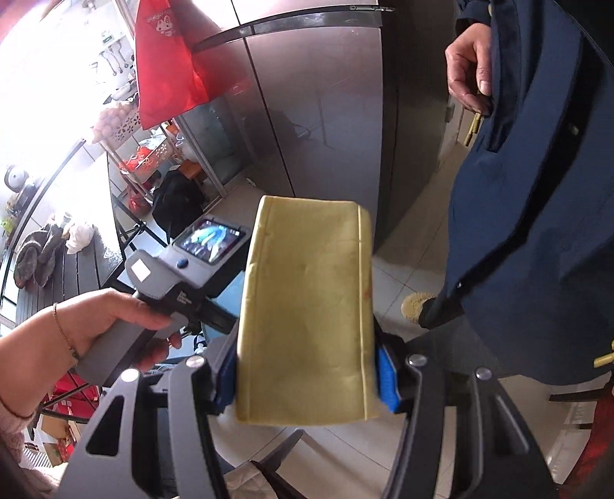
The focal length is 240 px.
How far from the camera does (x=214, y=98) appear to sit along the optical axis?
0.849m

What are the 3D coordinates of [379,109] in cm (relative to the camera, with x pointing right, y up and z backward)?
(14.7, 30.0, -40.1)

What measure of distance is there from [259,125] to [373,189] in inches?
19.86

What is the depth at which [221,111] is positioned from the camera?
0.926 metres

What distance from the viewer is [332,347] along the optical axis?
0.091 meters

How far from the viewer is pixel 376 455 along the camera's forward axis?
0.628 metres

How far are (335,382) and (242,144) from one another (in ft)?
3.944

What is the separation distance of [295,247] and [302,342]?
0.138 feet

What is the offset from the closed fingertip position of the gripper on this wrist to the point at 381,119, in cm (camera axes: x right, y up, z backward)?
(15.4, 32.4, -29.1)

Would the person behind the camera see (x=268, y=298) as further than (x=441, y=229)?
No

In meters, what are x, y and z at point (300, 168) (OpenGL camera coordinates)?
(-0.023, 0.331, -0.841)

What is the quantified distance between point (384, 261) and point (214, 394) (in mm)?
1010

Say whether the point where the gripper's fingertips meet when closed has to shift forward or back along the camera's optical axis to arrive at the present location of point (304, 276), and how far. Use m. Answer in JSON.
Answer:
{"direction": "back", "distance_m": 0.026}

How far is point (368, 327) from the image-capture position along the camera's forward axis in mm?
93

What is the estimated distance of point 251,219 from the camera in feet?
4.175

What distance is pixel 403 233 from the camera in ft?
3.443

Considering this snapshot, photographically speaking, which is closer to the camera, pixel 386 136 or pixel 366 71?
pixel 366 71

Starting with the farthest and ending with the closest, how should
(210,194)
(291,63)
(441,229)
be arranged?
(210,194) > (441,229) > (291,63)

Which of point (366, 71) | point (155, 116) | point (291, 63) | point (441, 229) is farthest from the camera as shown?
point (441, 229)

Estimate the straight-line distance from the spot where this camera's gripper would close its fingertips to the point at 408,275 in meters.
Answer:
0.928

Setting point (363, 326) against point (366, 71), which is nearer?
point (363, 326)

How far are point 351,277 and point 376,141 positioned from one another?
0.486 meters

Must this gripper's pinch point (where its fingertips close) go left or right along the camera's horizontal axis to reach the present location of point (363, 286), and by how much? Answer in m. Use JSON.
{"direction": "right", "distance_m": 0.023}

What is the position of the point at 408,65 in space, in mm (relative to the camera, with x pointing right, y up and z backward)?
(217, 412, -353)

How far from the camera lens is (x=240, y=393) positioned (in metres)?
0.082

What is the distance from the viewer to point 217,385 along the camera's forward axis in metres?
0.069
